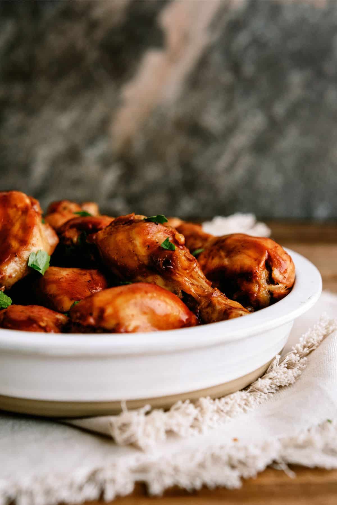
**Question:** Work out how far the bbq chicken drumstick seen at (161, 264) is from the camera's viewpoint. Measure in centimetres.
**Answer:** 51 cm

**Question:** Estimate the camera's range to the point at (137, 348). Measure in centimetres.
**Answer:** 43 cm

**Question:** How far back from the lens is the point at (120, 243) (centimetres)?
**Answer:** 52 cm

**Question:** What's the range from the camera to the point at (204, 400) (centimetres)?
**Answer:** 47 cm

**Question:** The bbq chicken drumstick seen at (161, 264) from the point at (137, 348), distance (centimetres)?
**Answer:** 10 cm

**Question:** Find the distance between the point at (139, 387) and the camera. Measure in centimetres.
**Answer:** 45 cm

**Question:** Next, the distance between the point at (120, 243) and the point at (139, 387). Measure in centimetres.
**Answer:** 11 cm

